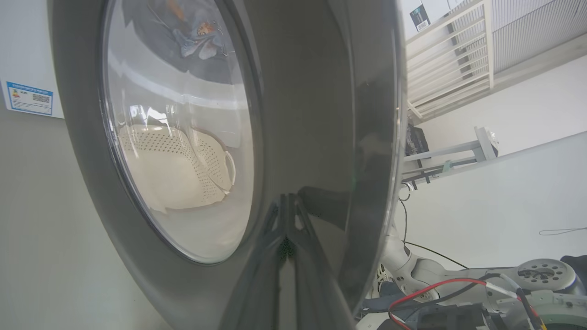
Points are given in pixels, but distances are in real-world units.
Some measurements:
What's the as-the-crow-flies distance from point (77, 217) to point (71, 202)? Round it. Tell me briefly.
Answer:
4 centimetres
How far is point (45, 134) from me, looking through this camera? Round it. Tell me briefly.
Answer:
Around 47 centimetres.
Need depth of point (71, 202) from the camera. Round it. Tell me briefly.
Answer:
47 centimetres, roughly.
